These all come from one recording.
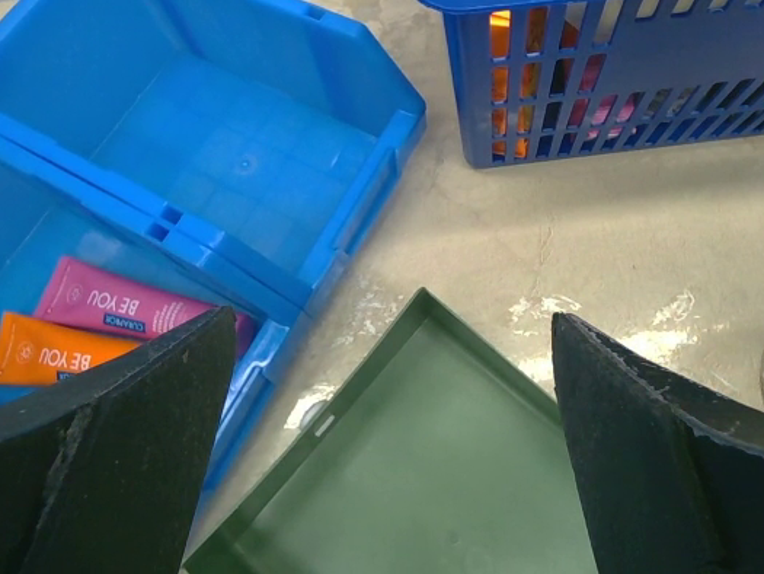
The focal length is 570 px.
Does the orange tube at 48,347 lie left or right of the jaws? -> Left
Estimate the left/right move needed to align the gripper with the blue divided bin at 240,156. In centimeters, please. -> Left by 12.5 centimetres
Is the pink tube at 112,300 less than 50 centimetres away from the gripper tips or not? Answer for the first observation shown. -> Yes
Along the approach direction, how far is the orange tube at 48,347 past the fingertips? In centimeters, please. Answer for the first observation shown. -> Approx. 10.2 centimetres
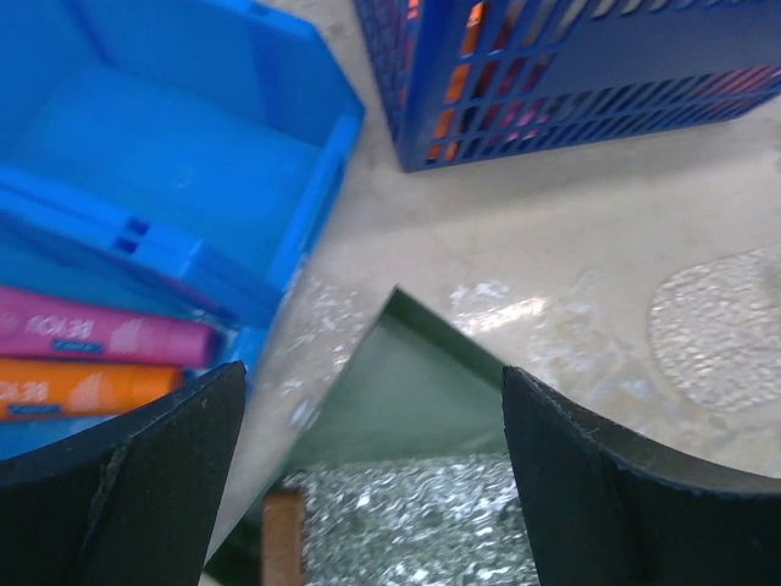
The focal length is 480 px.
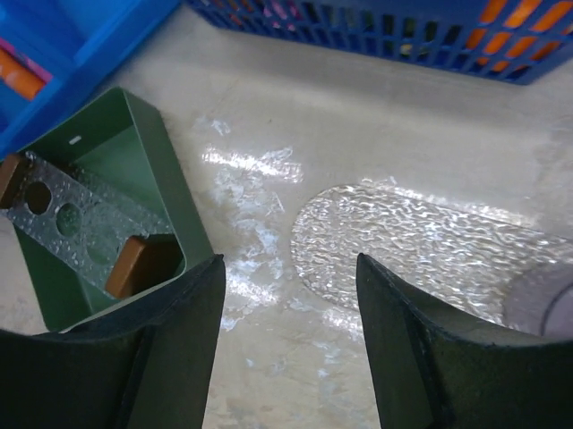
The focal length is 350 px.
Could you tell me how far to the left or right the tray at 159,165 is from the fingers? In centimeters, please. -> Left by 13.3 centimetres
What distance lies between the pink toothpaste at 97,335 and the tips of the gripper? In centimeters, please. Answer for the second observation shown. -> Approx. 22.3 centimetres
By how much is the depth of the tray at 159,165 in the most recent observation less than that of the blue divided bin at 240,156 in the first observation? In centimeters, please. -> 6.8 centimetres
